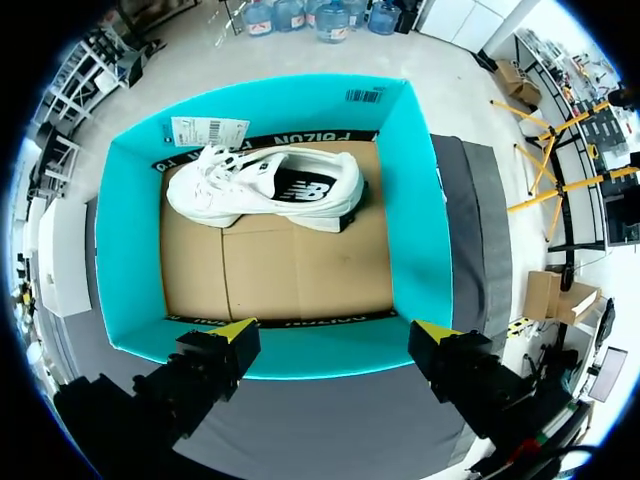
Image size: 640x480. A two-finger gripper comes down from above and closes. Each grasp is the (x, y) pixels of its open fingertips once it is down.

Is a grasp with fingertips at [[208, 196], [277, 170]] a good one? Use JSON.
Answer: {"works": false, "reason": "too_narrow"}

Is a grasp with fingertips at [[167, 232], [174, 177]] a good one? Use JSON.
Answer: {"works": false, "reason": "slips"}

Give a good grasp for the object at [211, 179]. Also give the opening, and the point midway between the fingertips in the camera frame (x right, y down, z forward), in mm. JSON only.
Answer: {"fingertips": [[238, 221], [243, 149]], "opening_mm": 90, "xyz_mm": [-110, -73, 218]}

